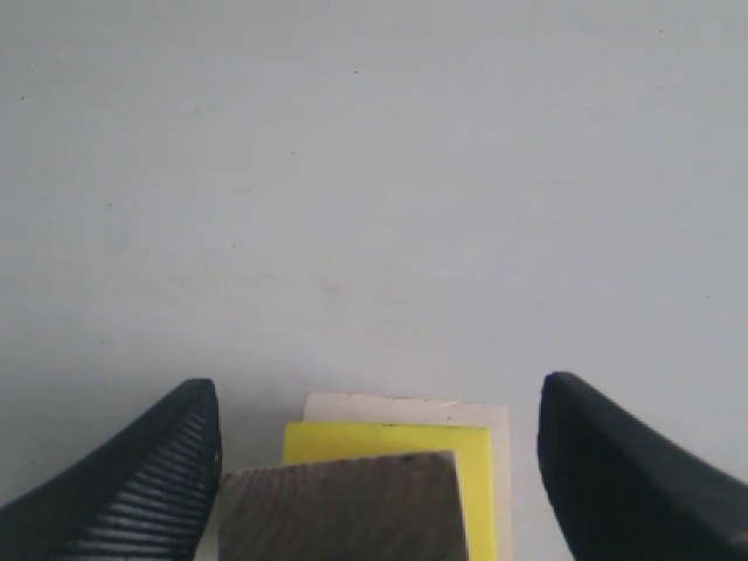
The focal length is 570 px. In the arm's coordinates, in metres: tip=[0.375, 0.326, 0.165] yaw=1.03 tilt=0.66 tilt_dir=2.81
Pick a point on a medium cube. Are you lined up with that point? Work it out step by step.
Medium cube: at (339, 508)
Spot straight below the gripper: (400, 422)
Error right in the image ~ -0.007 m
Error up in the image ~ -0.017 m
Image right, in the arm's axes = (cos(yaw), sin(yaw)) = (cos(1.03), sin(1.03)) = (0.515, 0.857)
Image up, in the arm's axes = (-sin(yaw), cos(yaw)) = (-0.857, 0.515)
Move = error right * image right + error up * image up = -0.007 * (0.515, 0.857) + (-0.017) * (-0.857, 0.515) = (0.011, -0.015) m
Target = tip + move = (0.375, 0.326) + (0.011, -0.015) = (0.386, 0.311) m
Length of the move = sqrt(0.011**2 + (-0.015)**2) = 0.019 m
Lined up (within 0.02 m)? 0.019 < 0.02, so yes
